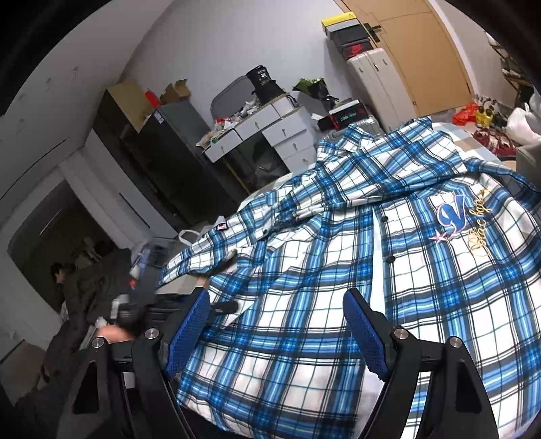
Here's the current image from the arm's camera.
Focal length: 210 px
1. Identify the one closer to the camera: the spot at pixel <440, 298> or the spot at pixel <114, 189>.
The spot at pixel <440, 298>.
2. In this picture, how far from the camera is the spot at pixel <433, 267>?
Around 0.180 m.
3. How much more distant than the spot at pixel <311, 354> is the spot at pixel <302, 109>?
Around 1.186 m.
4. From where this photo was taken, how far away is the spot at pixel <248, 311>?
Around 0.266 m.
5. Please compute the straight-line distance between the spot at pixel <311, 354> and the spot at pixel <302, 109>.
Around 1.599 m.
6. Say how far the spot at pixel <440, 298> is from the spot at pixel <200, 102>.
Around 2.280 m.
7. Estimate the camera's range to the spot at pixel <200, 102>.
Around 1.702 m.
